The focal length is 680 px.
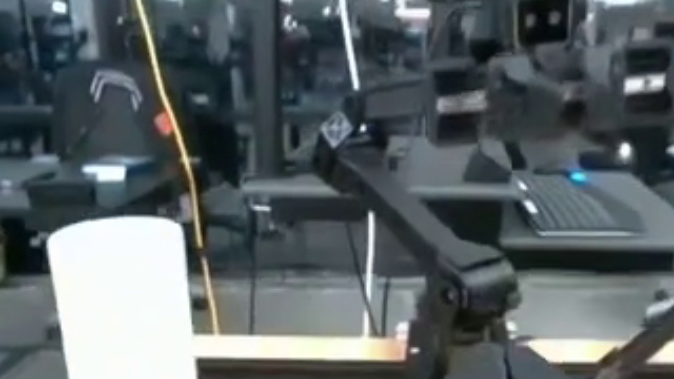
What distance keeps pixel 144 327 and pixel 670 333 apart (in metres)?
0.507

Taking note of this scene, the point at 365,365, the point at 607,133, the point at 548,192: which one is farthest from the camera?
the point at 548,192

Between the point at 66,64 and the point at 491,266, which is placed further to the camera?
the point at 66,64

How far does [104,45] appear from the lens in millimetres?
3392

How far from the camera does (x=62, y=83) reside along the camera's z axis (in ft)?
10.773

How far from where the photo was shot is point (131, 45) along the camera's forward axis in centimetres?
337.6

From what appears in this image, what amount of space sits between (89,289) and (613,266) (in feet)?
2.690

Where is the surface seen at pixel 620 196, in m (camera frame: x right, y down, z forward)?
(0.578, 0.013, 1.330)

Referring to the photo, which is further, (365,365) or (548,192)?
(548,192)

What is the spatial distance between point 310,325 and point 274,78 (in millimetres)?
1935

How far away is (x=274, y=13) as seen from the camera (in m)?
1.153

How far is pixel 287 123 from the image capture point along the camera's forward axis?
4.048 ft

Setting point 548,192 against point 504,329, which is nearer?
point 504,329

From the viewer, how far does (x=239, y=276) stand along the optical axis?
347.7 cm

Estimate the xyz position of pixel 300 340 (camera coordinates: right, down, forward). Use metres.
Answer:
(-0.045, 0.194, 0.878)

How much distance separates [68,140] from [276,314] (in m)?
1.179

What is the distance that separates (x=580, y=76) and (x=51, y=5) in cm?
338.2

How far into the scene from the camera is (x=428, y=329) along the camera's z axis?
2.434 ft

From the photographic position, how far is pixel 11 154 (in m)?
3.558

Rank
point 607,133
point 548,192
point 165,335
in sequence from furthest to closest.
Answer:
point 548,192
point 165,335
point 607,133

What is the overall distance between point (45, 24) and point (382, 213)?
10.202 ft

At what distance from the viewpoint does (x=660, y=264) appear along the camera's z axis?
1.055 m

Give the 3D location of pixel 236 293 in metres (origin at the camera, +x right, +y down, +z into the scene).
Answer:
(-0.458, 0.496, 3.273)
